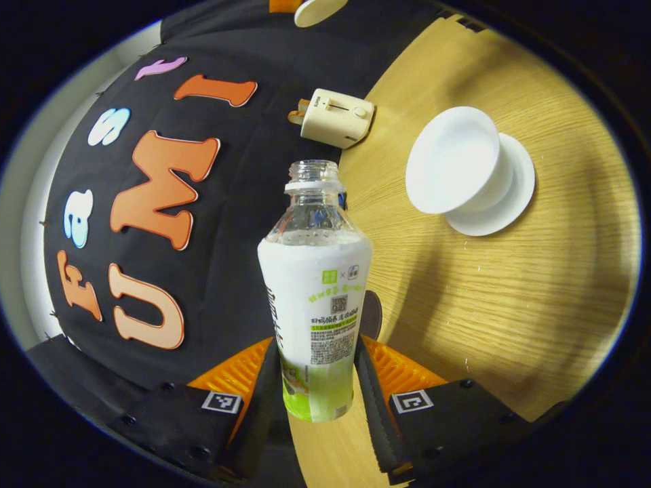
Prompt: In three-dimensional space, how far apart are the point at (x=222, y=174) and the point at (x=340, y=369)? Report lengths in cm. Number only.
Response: 53

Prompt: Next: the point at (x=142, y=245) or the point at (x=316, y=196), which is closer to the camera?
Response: point at (x=316, y=196)

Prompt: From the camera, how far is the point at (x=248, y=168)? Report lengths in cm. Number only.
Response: 49

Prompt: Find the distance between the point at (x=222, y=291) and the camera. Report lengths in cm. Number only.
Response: 49

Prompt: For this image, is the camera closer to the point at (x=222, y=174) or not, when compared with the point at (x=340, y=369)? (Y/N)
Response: N.

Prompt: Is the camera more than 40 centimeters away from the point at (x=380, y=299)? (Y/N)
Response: N.

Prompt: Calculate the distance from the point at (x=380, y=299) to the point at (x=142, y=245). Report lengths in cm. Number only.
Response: 57

